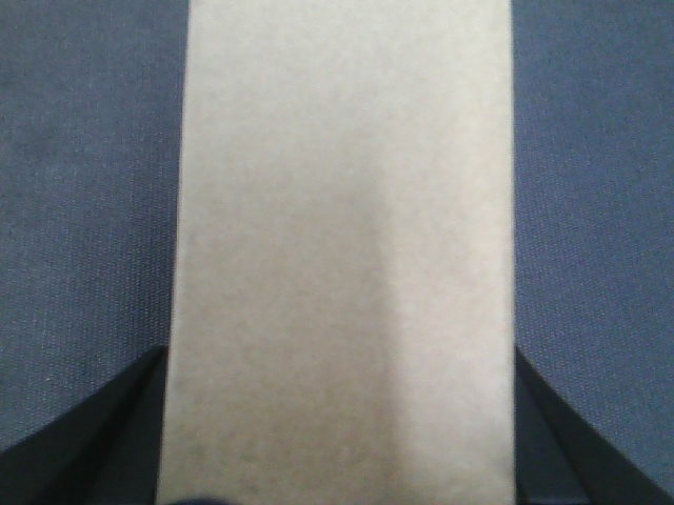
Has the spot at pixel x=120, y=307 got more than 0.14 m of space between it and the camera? Yes.
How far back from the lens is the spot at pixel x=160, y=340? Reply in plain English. The distance from the camera to the spot at pixel x=160, y=340 is 0.241 m.
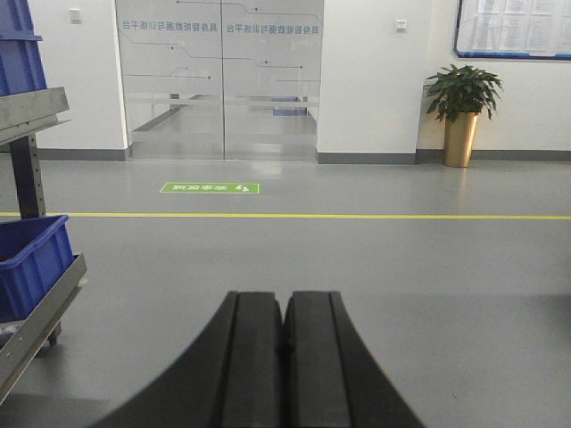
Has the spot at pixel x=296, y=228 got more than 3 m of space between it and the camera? No.
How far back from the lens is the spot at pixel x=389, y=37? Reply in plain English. The distance from the camera to the spot at pixel x=389, y=37 is 3.846 m.
